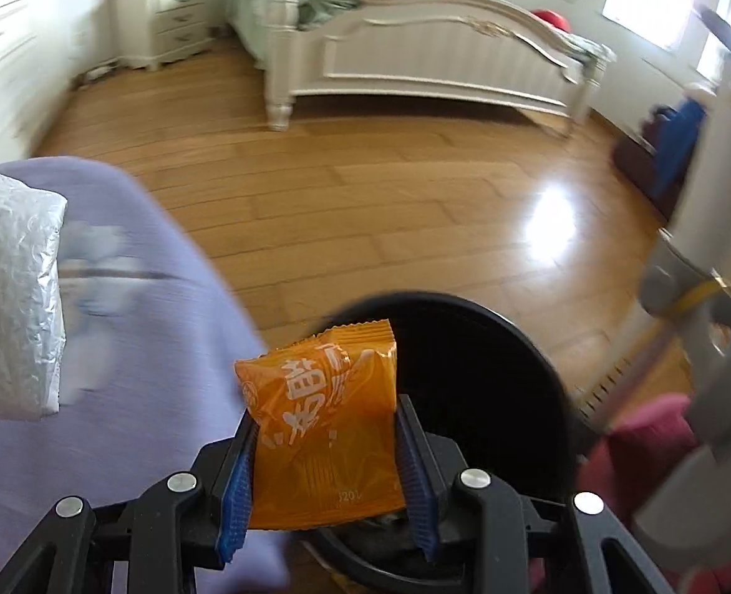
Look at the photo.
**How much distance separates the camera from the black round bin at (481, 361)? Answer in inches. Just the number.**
15

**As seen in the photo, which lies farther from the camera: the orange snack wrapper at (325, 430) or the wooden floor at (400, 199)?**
wooden floor

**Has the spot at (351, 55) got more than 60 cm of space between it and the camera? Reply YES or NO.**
YES.

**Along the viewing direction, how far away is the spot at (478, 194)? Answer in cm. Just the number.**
130

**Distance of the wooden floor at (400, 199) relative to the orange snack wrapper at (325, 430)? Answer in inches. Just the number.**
45

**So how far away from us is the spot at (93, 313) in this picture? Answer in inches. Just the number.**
7

